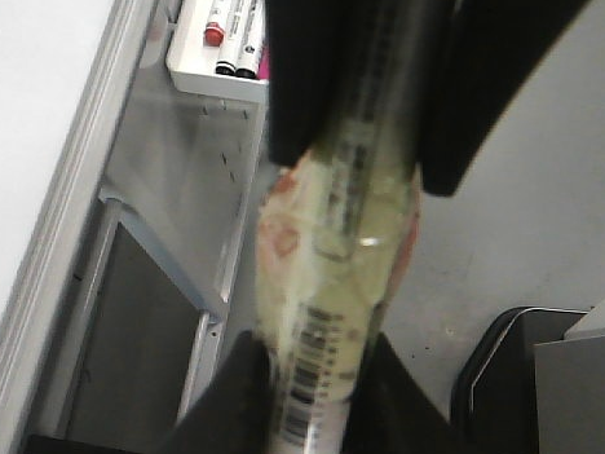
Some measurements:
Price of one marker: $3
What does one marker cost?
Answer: $3
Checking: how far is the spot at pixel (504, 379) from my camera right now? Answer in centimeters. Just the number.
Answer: 90.0
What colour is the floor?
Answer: Grey
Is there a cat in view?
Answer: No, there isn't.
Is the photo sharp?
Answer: No, it looks soft and grainy, and the nearest parts are blurry.
